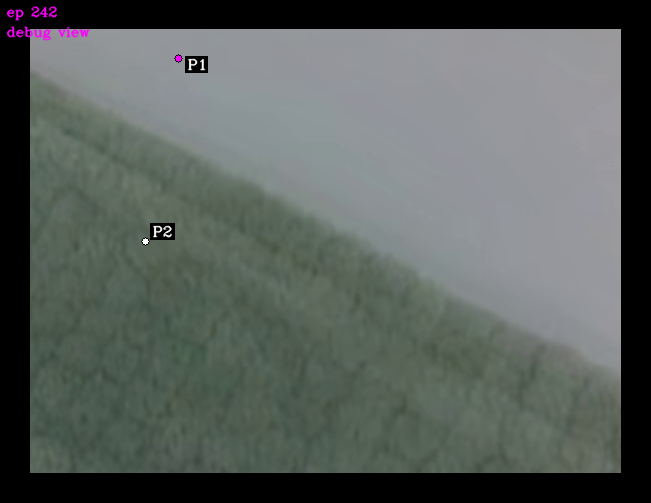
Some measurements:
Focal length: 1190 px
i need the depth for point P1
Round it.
26 centimetres
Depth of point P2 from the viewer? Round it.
23 centimetres
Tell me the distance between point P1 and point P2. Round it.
5 centimetres
